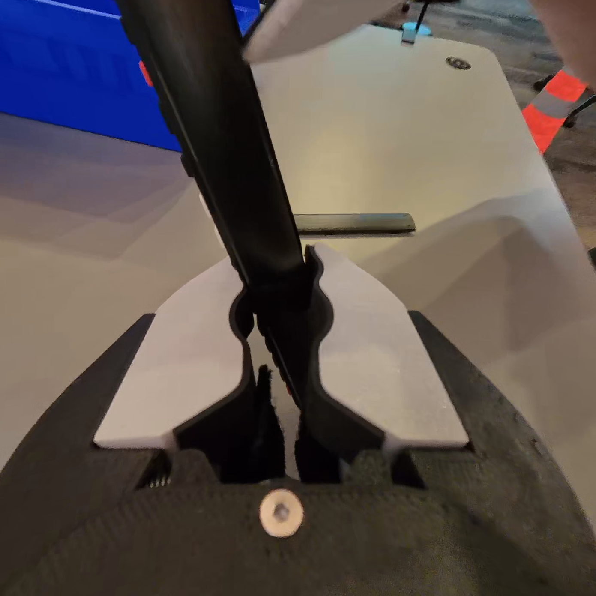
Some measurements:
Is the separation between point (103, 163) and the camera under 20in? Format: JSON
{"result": true}
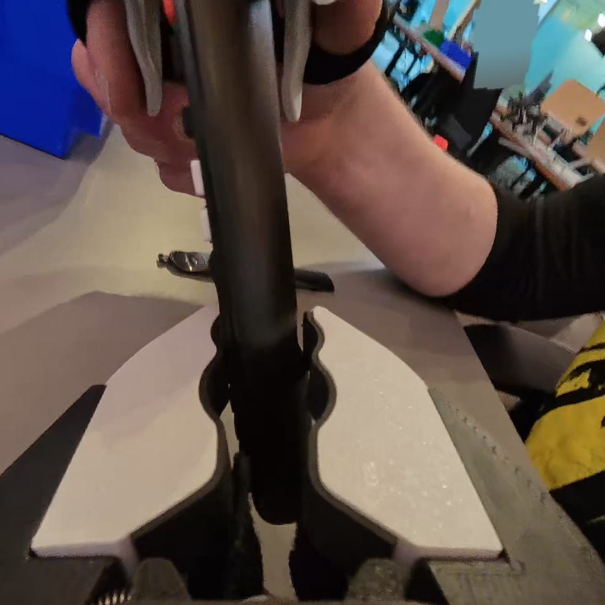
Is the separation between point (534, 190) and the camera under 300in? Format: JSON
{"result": true}
